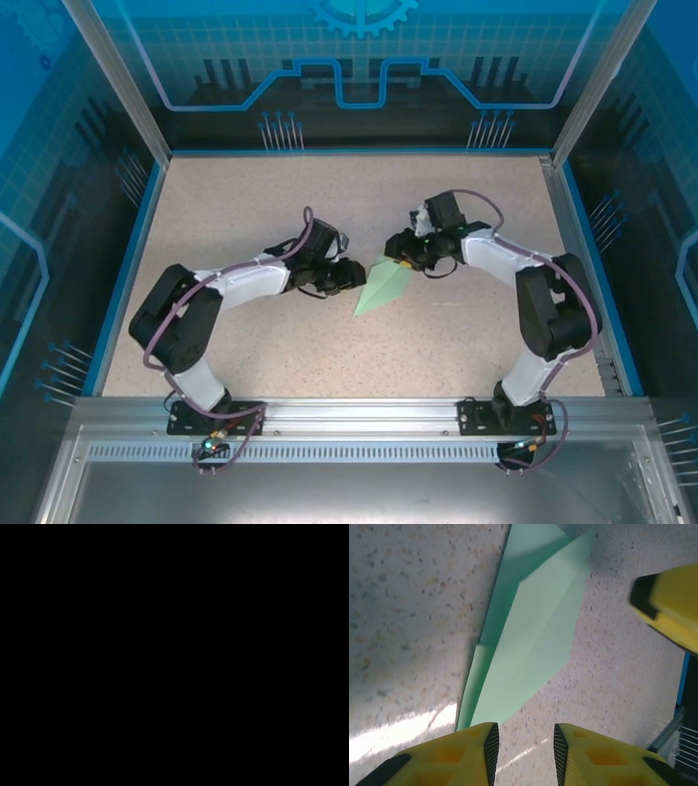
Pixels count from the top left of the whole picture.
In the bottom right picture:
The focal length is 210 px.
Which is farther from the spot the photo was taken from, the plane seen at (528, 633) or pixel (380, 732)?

The plane seen at (528, 633) sits farther back.

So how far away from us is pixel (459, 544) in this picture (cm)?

12.1 cm.

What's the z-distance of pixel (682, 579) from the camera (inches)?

Maybe 3.3 in.

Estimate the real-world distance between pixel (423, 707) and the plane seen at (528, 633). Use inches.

Around 3.6 in.

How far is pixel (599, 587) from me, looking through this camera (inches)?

Close to 8.6 in.

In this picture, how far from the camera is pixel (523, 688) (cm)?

That's 17.6 cm.

